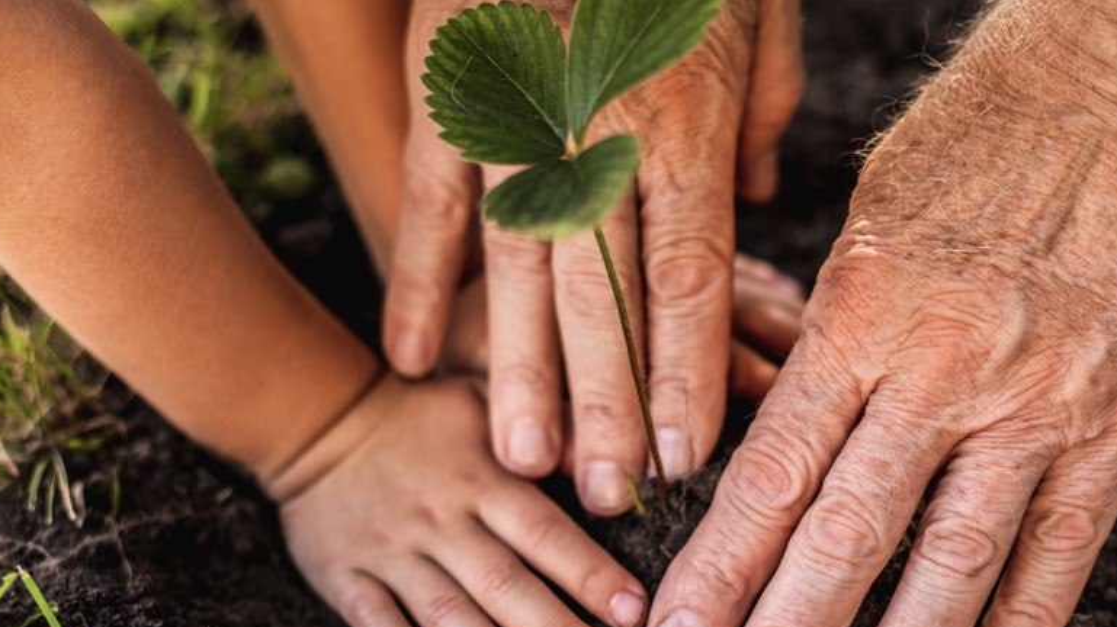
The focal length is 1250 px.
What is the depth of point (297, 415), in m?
0.394
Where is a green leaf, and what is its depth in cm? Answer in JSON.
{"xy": [645, 7], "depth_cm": 26.6}
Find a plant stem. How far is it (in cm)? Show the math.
Location: (634, 367)
Edges: (597, 225), (667, 504)
Size in the image = √((667 - 597)² + (504 - 225)²) = 288 px
Real size ≈ 7.2 cm
Depth = focal length × real size / size in the image = 1250 × 7.2 / 288 = 31.2 cm
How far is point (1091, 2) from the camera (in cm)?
30.5
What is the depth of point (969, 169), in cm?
32.1
